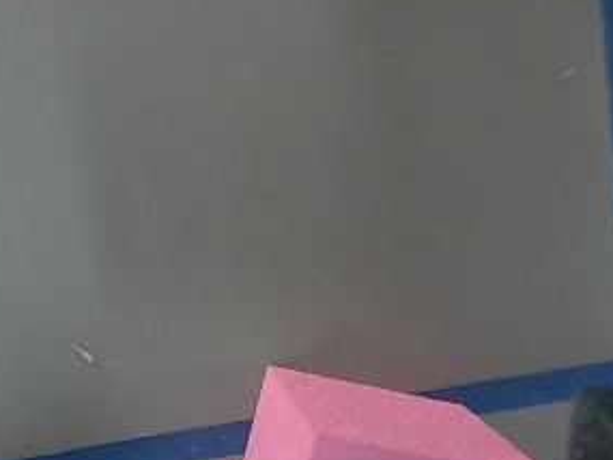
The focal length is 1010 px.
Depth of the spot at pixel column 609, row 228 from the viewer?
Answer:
I'd estimate 30.4 centimetres.
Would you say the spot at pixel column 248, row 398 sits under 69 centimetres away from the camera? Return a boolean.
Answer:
true
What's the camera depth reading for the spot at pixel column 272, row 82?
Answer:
I'd say 27.9 centimetres.
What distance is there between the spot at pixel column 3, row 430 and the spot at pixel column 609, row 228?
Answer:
Estimated: 18.2 centimetres.
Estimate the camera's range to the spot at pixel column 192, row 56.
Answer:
It's roughly 27.4 centimetres from the lens.
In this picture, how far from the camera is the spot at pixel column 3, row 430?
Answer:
That's 27.3 centimetres.
